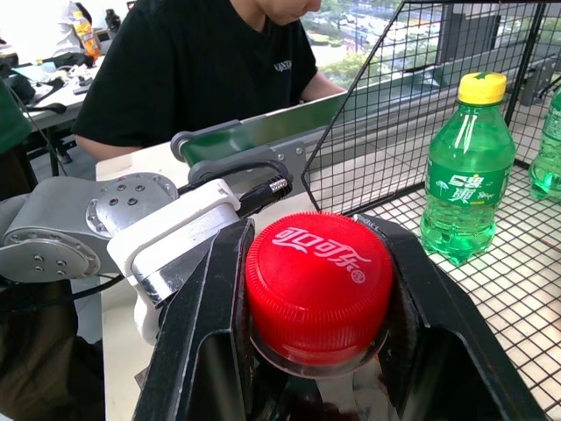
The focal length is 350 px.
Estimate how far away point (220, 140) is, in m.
0.427
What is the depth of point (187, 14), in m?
0.618
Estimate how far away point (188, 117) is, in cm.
71.0
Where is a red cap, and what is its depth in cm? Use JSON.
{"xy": [317, 284], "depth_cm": 6.6}
